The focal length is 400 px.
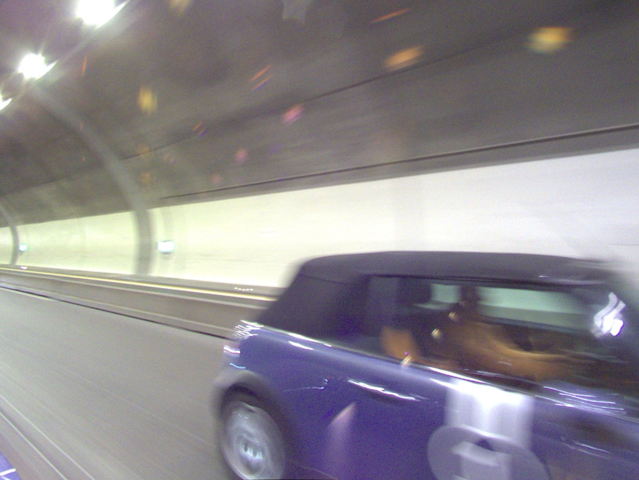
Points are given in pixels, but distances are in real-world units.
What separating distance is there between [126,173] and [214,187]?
5330 millimetres

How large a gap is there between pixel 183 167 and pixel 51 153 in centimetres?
915

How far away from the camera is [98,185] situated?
18.6 metres

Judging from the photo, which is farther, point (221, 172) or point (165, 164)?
point (165, 164)

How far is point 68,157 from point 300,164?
13237 mm

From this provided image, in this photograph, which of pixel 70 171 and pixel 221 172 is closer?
pixel 221 172

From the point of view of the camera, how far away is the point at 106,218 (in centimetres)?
1991

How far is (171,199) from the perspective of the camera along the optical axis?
1598 centimetres

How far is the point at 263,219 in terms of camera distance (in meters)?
13.2

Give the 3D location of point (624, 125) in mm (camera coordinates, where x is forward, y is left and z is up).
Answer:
(7363, -5315, 1937)

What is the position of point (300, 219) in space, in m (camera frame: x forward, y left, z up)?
(12.27, 0.61, 0.63)

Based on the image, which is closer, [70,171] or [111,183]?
[111,183]

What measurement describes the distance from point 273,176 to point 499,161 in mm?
6392

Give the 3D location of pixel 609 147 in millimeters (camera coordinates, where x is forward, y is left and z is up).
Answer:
(7648, -5259, 1642)

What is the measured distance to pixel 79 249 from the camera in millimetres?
22574

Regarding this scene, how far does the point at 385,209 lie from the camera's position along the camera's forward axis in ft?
34.5

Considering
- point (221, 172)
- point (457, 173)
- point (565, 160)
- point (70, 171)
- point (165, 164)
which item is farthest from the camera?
point (70, 171)

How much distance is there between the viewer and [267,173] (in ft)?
40.8

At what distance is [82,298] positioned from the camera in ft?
30.7

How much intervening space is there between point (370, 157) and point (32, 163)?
64.9ft

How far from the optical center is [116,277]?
17696mm

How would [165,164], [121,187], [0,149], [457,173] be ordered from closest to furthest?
1. [457,173]
2. [165,164]
3. [121,187]
4. [0,149]

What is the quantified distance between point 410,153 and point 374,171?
1.08m
